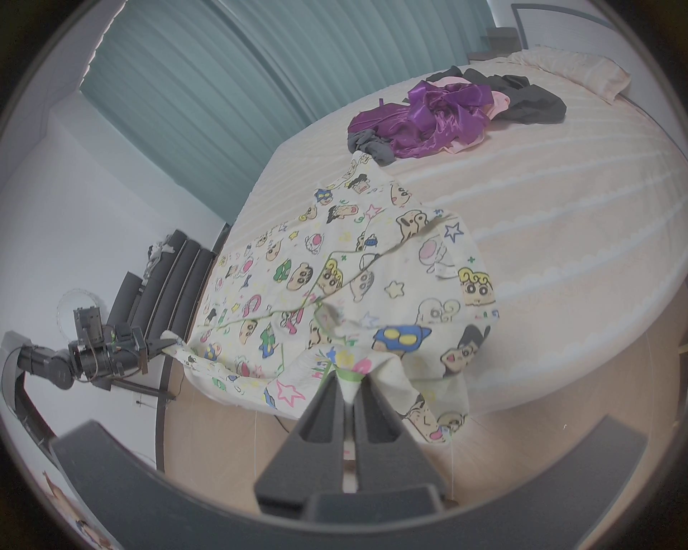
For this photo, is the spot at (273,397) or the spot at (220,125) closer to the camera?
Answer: the spot at (273,397)
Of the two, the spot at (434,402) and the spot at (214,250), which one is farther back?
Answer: the spot at (214,250)
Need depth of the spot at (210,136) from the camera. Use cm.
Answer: approx. 122.0 centimetres
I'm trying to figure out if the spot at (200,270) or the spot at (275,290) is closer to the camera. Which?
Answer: the spot at (275,290)
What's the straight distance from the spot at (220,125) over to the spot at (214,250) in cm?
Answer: approx. 131.8 centimetres
